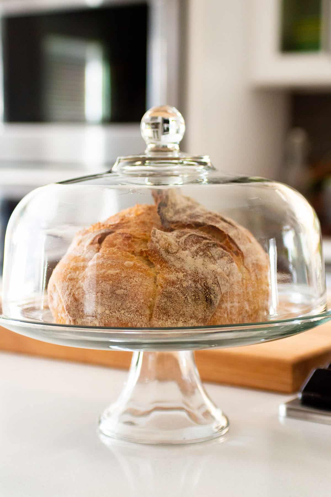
Prompt: Does the glass knob handle have a width larger than 30 mm? Answer in JSON.
Response: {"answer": true}

Prompt: How long is it, the loaf of bread? (in mm) Answer in JSON.
Response: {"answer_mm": 190}

Prompt: narrower than 200 mm, the pedestal base of cake stand? Answer in JSON.
Response: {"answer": true}

